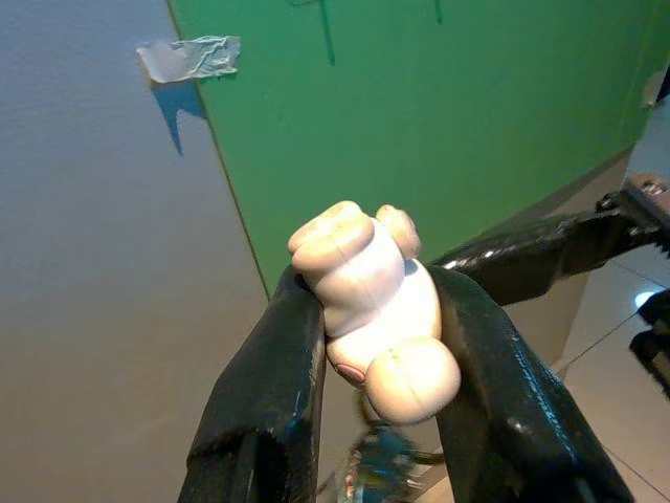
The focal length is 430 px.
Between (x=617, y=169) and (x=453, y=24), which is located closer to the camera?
(x=453, y=24)

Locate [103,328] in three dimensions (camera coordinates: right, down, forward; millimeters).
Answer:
(-178, 59, 323)

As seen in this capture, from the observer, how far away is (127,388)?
36.4 centimetres

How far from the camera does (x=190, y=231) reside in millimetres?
317

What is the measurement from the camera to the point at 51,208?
26.2 centimetres

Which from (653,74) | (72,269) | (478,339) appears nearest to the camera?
(478,339)

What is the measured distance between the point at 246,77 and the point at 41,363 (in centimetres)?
25.2

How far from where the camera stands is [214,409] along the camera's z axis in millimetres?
64

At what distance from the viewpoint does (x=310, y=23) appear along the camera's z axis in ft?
0.93

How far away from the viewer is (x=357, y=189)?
1.234 ft

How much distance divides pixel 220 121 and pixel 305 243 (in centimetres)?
22.8

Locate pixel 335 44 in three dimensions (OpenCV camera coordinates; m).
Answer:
(-0.002, -0.144, 0.300)

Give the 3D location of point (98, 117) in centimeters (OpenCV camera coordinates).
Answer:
(-14.1, -7.8, 25.1)

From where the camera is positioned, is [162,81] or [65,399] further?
[65,399]

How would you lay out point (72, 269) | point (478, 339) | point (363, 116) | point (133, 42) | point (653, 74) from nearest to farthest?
point (478, 339)
point (133, 42)
point (72, 269)
point (363, 116)
point (653, 74)

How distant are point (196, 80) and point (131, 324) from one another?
19.2cm

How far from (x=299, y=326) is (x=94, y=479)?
0.44m

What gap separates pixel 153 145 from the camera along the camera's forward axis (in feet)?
0.89

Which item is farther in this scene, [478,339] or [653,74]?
[653,74]

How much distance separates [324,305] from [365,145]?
29.4cm

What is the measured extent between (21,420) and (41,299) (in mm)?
113

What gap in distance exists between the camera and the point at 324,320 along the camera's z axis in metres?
0.08

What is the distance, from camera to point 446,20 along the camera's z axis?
34.3 centimetres
